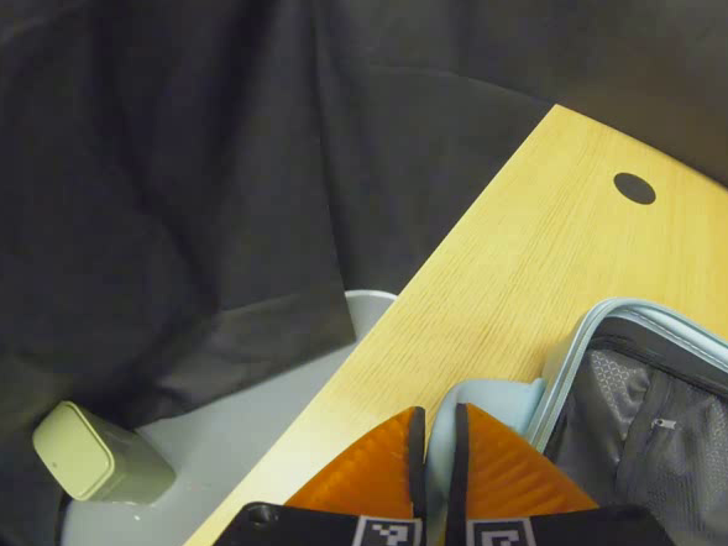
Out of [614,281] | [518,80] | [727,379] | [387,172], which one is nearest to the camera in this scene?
[727,379]

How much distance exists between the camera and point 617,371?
19.3cm

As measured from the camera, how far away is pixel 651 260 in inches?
11.10

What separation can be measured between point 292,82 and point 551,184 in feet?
1.266

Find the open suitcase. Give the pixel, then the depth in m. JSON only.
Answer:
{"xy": [707, 418], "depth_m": 0.163}

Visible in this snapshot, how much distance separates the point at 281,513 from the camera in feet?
0.246

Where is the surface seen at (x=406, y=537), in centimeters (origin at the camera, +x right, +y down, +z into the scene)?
(0.5, 6.4, 6.6)

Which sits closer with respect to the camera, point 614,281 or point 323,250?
point 614,281

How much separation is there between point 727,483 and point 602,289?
7.86 inches

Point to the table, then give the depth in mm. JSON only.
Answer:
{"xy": [597, 256], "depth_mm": 287}

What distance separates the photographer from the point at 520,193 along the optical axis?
334 millimetres

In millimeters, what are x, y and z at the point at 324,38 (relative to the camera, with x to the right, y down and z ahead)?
(-74, -365, 462)

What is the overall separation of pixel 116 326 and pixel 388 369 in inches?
19.88

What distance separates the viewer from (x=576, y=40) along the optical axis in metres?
0.336

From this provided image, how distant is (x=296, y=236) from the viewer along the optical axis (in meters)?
0.679

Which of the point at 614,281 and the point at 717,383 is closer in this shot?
the point at 717,383

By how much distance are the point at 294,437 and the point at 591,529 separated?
175 millimetres

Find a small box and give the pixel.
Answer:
(97,456)

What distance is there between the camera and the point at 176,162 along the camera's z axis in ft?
1.530

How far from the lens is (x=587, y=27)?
31.3 cm
